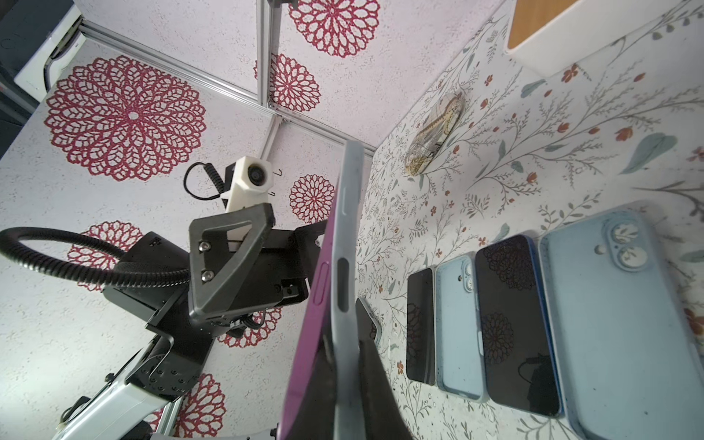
**From the camera's view, the space between the purple phone located at (316,318) and the dark phone located at (519,365) lies on which side of the dark phone located at (519,365), right or left?**
left

**If I crop a thin strip at a time from the right side, which of the dark phone located at (519,365) or the purple phone located at (316,318) stays in the picture longer?**
the purple phone

**With focus locked on the dark phone located at (519,365), does the purple phone located at (316,318) sit in front of the focus or behind the focus?**
in front of the focus

